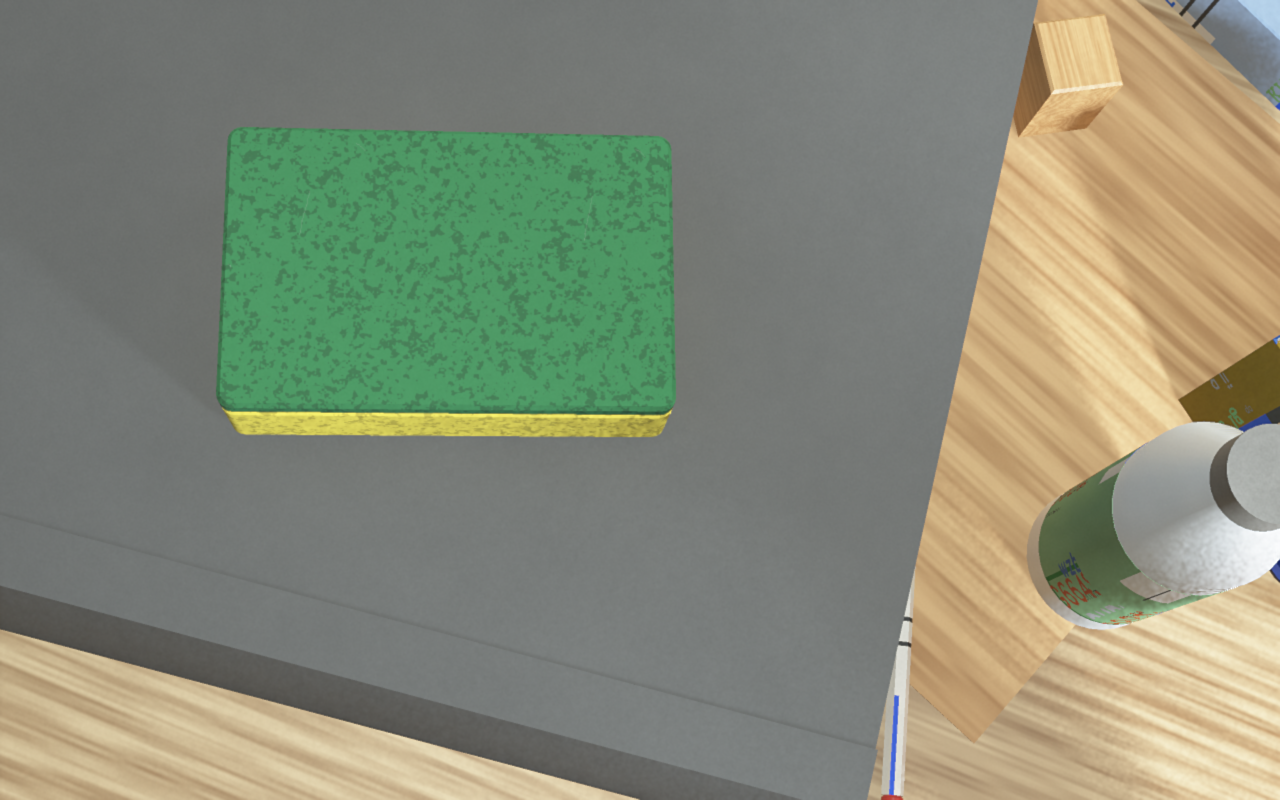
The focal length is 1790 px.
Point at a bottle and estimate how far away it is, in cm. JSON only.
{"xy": [1161, 526], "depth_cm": 55.4}
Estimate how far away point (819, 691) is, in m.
0.44
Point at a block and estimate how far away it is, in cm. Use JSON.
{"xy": [1066, 76], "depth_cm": 67.1}
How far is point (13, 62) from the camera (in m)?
0.46
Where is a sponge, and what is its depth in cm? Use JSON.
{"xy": [446, 283], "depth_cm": 42.4}
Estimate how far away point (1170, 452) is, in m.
0.56
